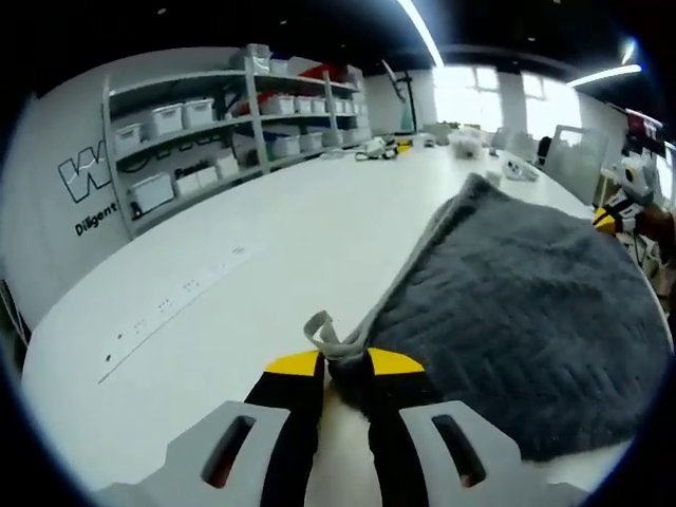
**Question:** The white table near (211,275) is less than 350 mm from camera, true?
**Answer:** Yes

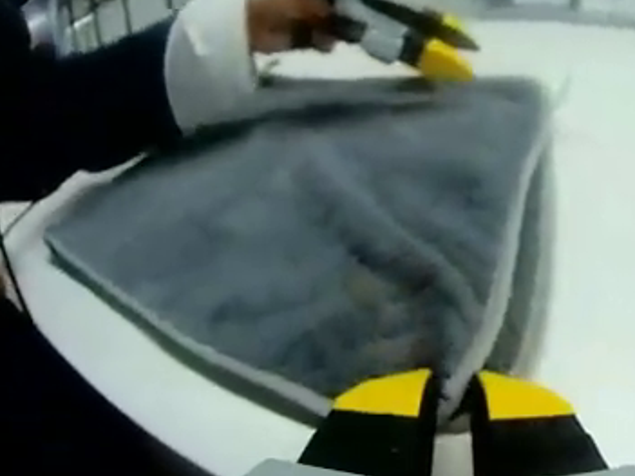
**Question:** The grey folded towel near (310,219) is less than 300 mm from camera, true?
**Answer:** Yes

